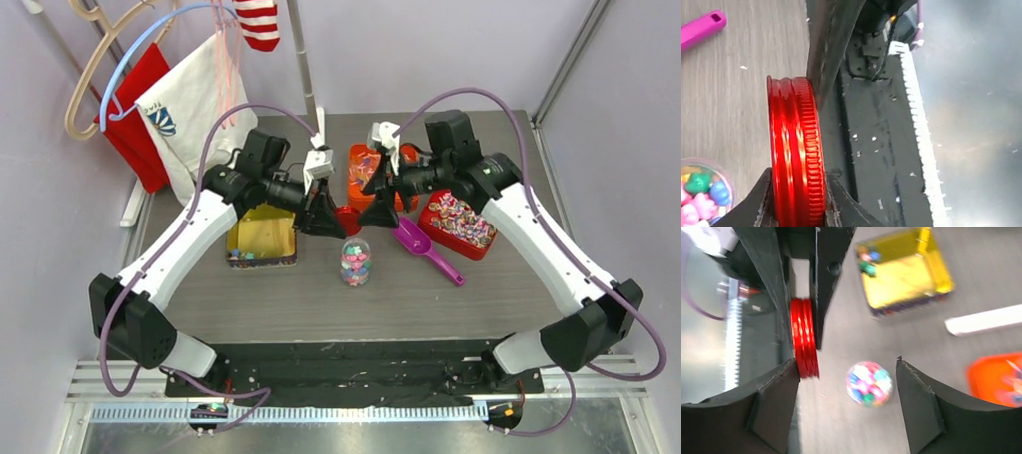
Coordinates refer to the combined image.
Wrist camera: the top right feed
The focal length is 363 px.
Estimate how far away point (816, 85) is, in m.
0.122
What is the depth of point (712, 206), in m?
0.318
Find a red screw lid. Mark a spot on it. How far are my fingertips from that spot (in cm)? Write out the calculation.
Where the fingertips would meet: pixel (800, 177), depth: about 14.9 cm
Red screw lid: pixel (796, 177), depth: about 10.1 cm
Forward = object depth - fingertip depth = 10.1 - 14.9 = -4.8 cm
Right of the fingertips: about 0.0 cm
Down from the fingertips: about -0.6 cm
Total distance = sqrt(forward^2 + right^2 + down^2) = sqrt((-4.8)^2 + 0.0^2 + (-0.6)^2) = 4.8 cm
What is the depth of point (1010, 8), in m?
0.720
